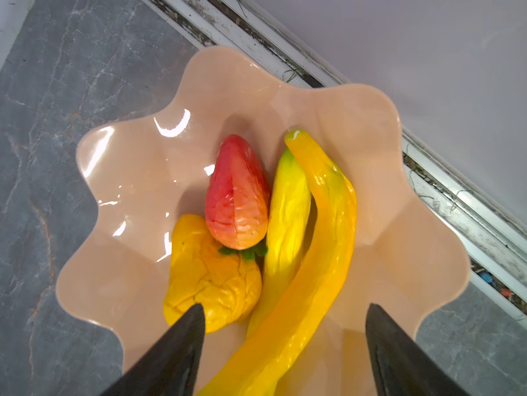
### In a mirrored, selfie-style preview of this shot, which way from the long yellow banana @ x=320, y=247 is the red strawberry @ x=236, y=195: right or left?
right

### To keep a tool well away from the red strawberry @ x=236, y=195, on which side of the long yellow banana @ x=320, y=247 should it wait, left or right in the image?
right

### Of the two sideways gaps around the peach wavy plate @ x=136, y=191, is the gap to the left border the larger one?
no

